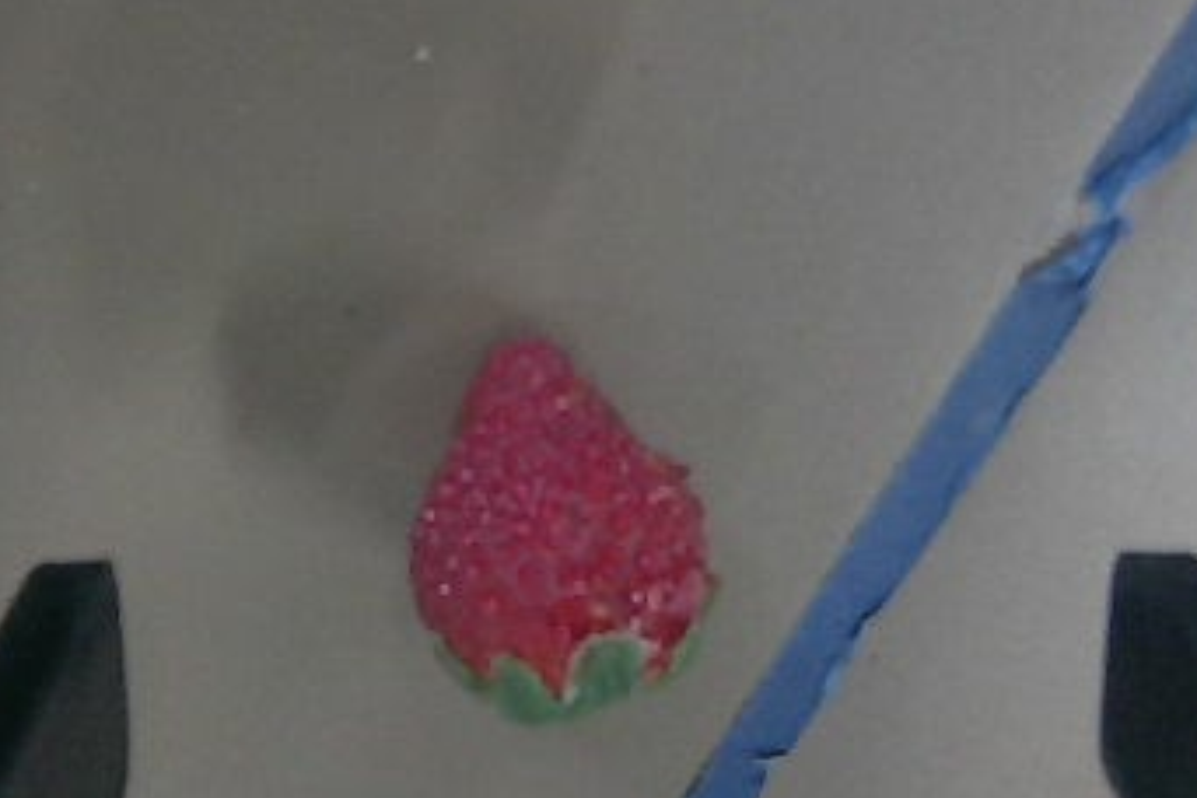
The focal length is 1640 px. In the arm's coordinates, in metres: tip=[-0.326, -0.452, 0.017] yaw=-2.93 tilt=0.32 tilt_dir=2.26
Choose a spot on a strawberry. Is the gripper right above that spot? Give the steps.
Strawberry: at (558, 575)
Going straight down, the gripper lands at: (607, 602)
Offset right in the image: about -0.004 m
Offset up in the image: about 0.003 m
Image right, in the arm's axes = (cos(yaw), sin(yaw)) = (cos(-2.93), sin(-2.93)) = (-0.978, -0.210)
Image up, in the arm's axes = (-sin(yaw), cos(yaw)) = (0.210, -0.978)
Move = offset right * image right + offset up * image up = -0.004 * (-0.978, -0.210) + 0.003 * (0.210, -0.978) = (0.005, -0.002) m
New position = tip + move = (-0.326, -0.452) + (0.005, -0.002) = (-0.321, -0.454) m
Distance to move = sqrt(0.005^2 + (-0.002)^2) = 0.005 m
Lined up (within 0.02 m)? 0.005 < 0.02, so yes
